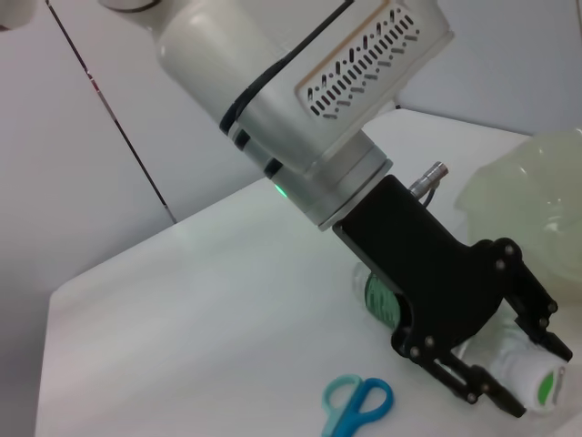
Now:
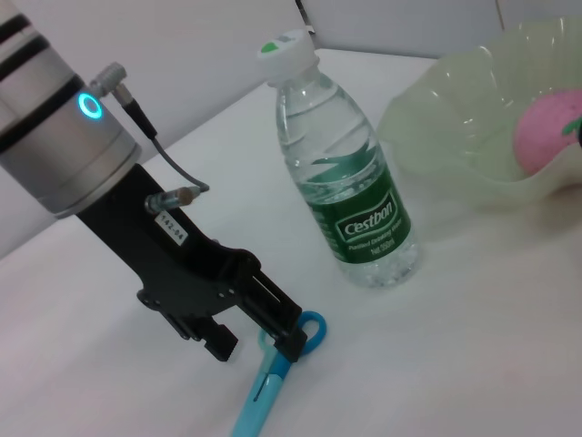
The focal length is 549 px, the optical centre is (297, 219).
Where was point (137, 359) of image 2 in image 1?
[201, 399]
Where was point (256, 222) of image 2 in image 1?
[327, 275]
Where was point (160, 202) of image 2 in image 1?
moved
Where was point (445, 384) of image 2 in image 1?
out of view
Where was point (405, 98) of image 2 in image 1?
[492, 171]
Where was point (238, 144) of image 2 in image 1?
hidden
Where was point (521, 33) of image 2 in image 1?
out of view
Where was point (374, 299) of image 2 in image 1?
hidden
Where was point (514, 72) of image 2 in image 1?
out of view
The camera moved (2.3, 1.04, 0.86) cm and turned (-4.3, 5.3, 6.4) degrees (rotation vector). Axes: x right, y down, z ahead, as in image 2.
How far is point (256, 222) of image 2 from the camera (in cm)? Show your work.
In image 1: (327, 275)
Lens distortion: small
With the camera's turn undone = (327, 275) rotated by (4.3, -5.3, -6.4) degrees = (280, 233)
Disparity in x = 280 − 256 = 24 px
Pixels from centre = 280 − 297 = -17 px
Depth = (focal length × move right − pixels from centre × move ahead) / disparity = (549 × 2.3 − (-17) × 0.86) / 24 = (1262.7 − (-14.62)) / 24 = 1277.32 / 24 = 53.2 cm
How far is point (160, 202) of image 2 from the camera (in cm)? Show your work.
In image 1: it moved, so can't triangulate
Estimated depth ≈ 29.3 cm
